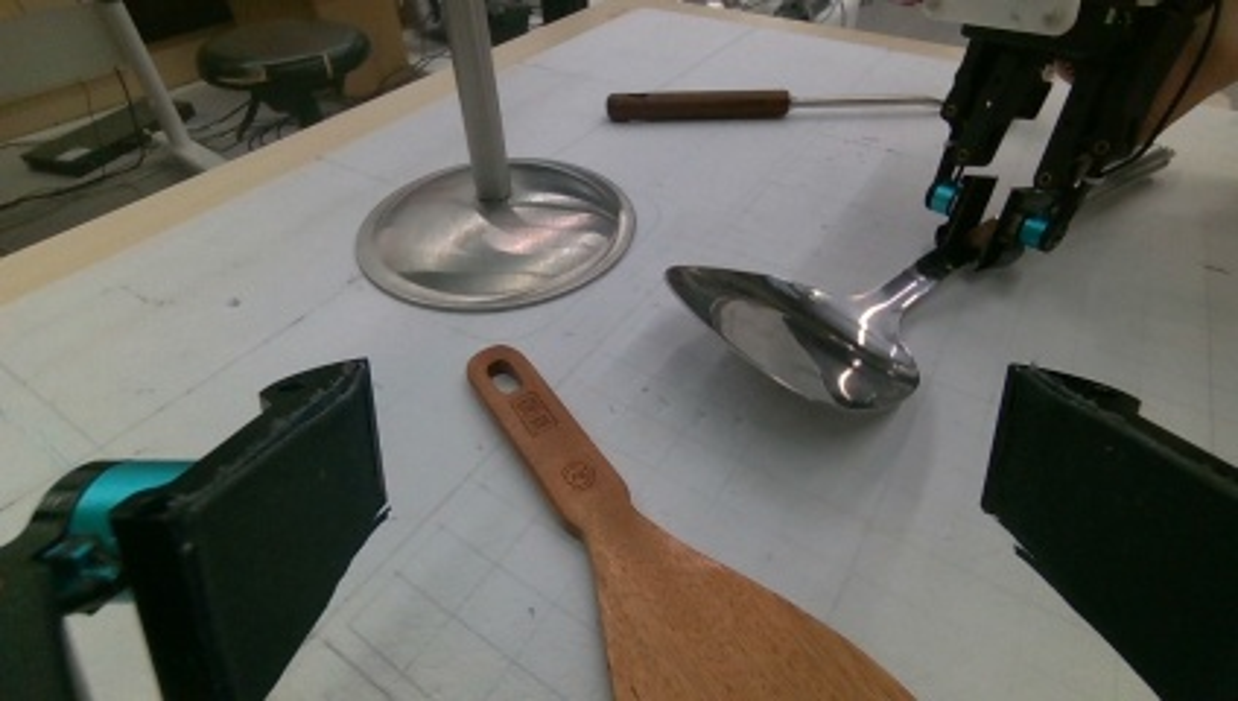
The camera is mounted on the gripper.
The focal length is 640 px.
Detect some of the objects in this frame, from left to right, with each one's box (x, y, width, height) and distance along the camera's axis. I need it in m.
1. metal stand: [96, 0, 129, 172], 1.641 m
2. black stool: [196, 20, 175, 114], 1.123 m
3. metal stand: [356, 0, 278, 310], 0.330 m
4. brown handled utensil: [467, 345, 444, 356], 0.179 m
5. brown handled utensil: [607, 91, 336, 32], 0.432 m

